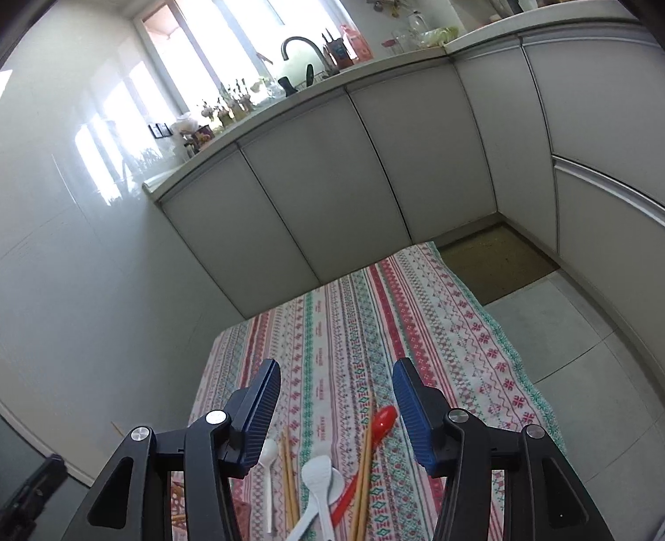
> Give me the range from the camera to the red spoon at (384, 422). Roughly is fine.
Somewhere near 30 centimeters.
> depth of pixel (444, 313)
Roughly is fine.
Around 42 centimeters.
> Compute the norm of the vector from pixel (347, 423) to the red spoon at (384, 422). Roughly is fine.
Roughly 6 centimeters in a straight line.
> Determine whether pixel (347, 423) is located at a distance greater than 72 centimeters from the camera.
no
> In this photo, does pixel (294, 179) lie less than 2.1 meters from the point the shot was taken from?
yes
